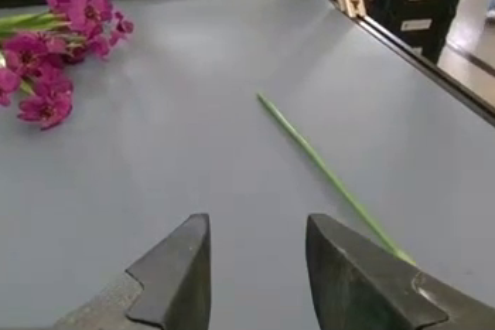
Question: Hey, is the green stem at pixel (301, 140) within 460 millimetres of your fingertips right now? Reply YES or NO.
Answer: YES.

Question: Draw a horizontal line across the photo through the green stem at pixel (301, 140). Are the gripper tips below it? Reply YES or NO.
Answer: YES.

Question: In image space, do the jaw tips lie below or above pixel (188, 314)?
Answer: Above.

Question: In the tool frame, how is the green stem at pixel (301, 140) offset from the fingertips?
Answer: 45 millimetres to the right, 37 millimetres down and 191 millimetres forward.

